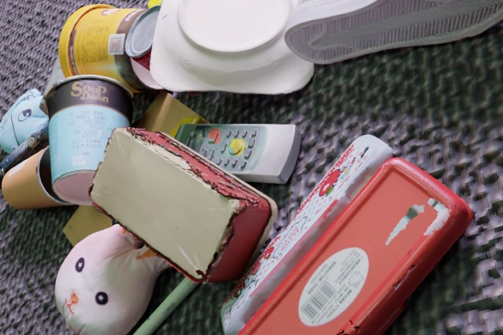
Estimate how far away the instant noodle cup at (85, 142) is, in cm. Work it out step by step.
Endpoints: (88, 75), (88, 205)
Physical size ≈ 14.8 cm
Size in the image = 205 - 75 = 130 px
Focal length ≈ 790 px
Depth = focal length × physical size / size in the image = 790 × 14.8 / 130 = 89.9 cm
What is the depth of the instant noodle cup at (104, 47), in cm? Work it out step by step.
Endpoints: (58, 47), (151, 47)
Physical size ≈ 11.2 cm
Size in the image = 151 - 58 = 93 px
Depth = focal length × physical size / size in the image = 790 × 11.2 / 93 = 95.1 cm
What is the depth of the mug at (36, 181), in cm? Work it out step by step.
Endpoints: (45, 146), (69, 205)
Physical size ≈ 7.9 cm
Size in the image = √((69 - 45)² + (205 - 146)²) = 64 px
Depth = focal length × physical size / size in the image = 790 × 7.9 / 64 = 97.5 cm
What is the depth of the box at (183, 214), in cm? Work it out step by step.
Endpoints: (102, 160), (256, 255)
Physical size ≈ 16.3 cm
Size in the image = √((256 - 102)² + (255 - 160)²) = 181 px
Depth = focal length × physical size / size in the image = 790 × 16.3 / 181 = 71.1 cm
